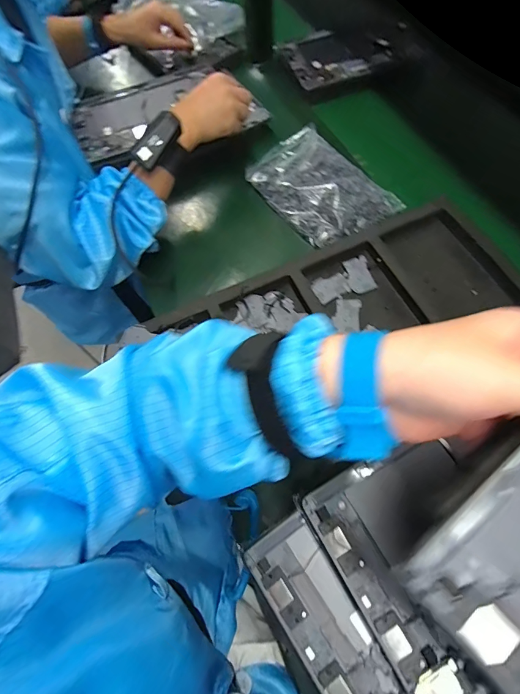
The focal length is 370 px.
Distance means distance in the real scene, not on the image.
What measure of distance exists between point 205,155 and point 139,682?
64.0 cm

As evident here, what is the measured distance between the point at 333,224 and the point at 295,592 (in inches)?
17.43

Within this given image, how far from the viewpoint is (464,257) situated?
0.487 meters

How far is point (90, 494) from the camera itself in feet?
0.683

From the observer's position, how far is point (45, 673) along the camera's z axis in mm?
165

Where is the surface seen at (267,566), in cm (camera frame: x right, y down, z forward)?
(0.6, 17.9, 30.1)

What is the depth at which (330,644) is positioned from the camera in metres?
0.278

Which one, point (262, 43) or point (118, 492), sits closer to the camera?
point (118, 492)

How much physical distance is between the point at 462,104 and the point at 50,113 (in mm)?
683

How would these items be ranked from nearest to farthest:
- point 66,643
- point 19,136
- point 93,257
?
1. point 66,643
2. point 19,136
3. point 93,257

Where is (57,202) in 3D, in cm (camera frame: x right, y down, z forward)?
(-22.4, -16.0, 40.8)

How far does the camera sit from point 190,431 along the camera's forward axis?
0.209m

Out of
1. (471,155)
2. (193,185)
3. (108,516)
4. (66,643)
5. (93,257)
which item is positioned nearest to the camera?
(66,643)

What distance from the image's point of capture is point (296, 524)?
0.312 metres

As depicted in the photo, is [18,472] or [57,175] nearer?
[18,472]

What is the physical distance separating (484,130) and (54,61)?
0.724m

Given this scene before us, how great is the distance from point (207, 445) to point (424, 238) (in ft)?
1.412

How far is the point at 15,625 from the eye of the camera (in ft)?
0.525

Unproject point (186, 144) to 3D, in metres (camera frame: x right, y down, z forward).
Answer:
(-0.098, -0.270, 0.493)

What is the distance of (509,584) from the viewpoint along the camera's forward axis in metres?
0.157

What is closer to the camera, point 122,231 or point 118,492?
point 118,492

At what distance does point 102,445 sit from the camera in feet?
0.710

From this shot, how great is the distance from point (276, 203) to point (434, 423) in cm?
46.2
